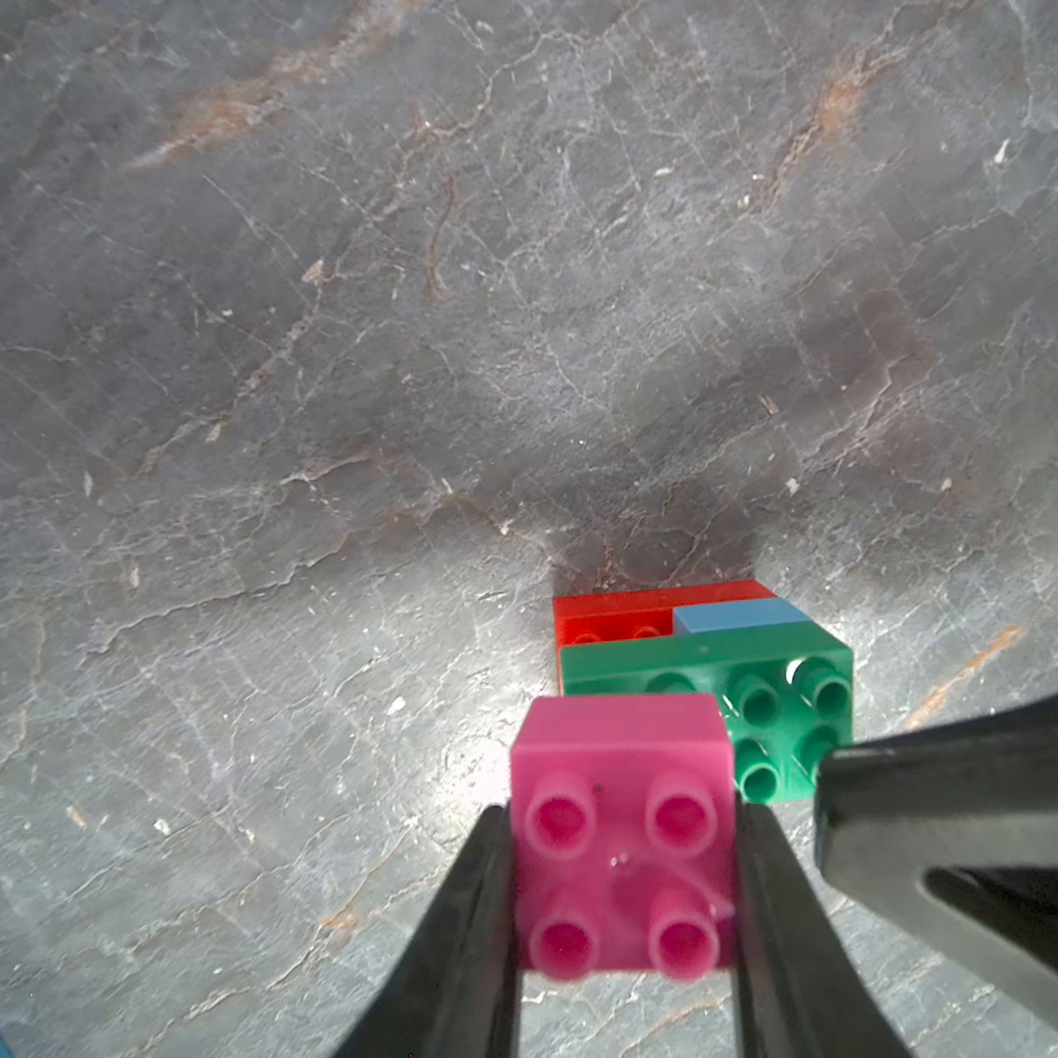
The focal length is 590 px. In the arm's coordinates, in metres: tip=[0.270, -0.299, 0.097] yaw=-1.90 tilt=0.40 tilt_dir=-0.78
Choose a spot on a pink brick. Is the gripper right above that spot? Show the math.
Pink brick: at (622, 840)
Going straight down, the gripper lands at: (618, 849)
Offset right in the image ≈ -0.001 m
Offset up in the image ≈ 0.010 m
Image right, in the arm's axes = (cos(yaw), sin(yaw)) = (cos(-1.90), sin(-1.90)) = (-0.323, -0.946)
Image up, in the arm's axes = (-sin(yaw), cos(yaw)) = (0.946, -0.323)
Move = offset right × image right + offset up × image up = -0.001 × (-0.323, -0.946) + 0.010 × (0.946, -0.323) = (0.010, -0.002) m
Target = tip + move = (0.270, -0.299) + (0.010, -0.002) = (0.280, -0.301) m
Length of the move = √(0.010² + (-0.002)²) = 0.010 m
Lined up (within 0.02 m)? 0.010 < 0.02, so yes
